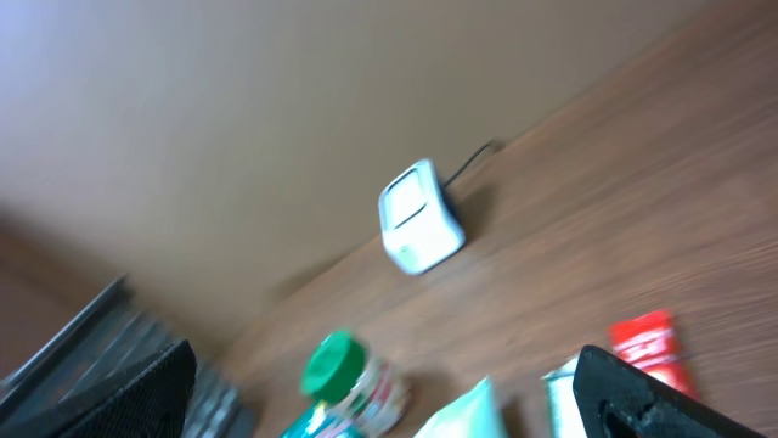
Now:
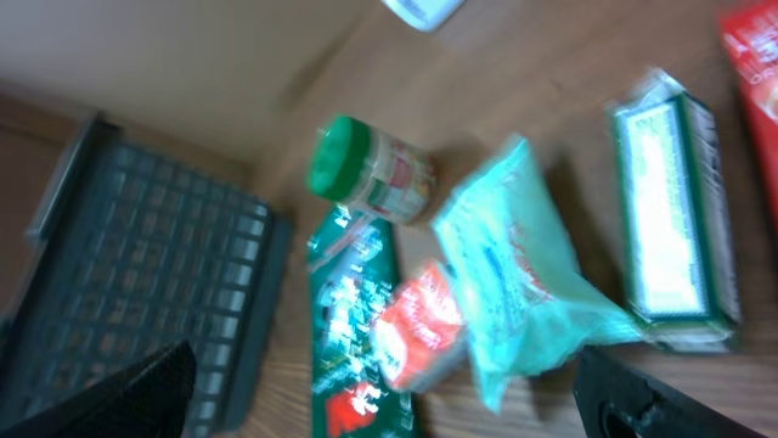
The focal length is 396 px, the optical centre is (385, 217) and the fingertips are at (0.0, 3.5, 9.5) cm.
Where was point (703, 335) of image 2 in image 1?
out of view
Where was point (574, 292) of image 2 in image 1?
out of view
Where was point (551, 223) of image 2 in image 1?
out of view
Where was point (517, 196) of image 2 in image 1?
[480, 424]
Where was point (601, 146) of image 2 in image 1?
[541, 395]
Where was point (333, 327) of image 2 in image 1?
out of view
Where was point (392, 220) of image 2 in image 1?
[361, 432]
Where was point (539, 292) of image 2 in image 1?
out of view
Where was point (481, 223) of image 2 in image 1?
out of view
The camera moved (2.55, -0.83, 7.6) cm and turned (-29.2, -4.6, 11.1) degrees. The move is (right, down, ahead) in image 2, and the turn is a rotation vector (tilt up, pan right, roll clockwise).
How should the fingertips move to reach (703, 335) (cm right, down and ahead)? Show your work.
Match in image 1: out of view, so can't triangulate
Depth ≈ 12.6 cm
Right of the camera ≈ 10.3 cm
Down from the camera ≈ 3.8 cm
From the fingertips = (right, down, depth) - fingertips = (10.3, 3.8, 12.6) - (0.0, 3.5, 9.5) = (10.3, 0.3, 3.1) cm
Between the fingers? no
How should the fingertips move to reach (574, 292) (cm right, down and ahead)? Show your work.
Match in image 1: out of view, so can't triangulate
Depth ≈ 16.4 cm
Right of the camera = (x - centre x) · depth / focal length = (574 - 385) · 16.4 / 396 = 7.8 cm
Down from the camera = (y - centre y) · depth / focal length = (292 - 217) · 16.4 / 396 = 3.1 cm
From the fingertips = (right, down, depth) - fingertips = (7.8, 3.1, 16.4) - (0.0, 3.5, 9.5) = (7.8, -0.4, 6.9) cm
Between the fingers? no
